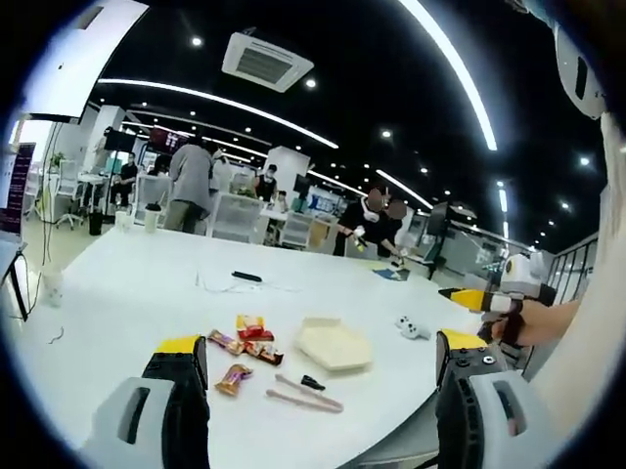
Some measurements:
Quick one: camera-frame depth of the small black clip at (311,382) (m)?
around 0.34 m
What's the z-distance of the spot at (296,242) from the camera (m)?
around 3.34 m
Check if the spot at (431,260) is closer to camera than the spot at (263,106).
yes
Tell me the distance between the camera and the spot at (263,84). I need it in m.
around 2.07 m
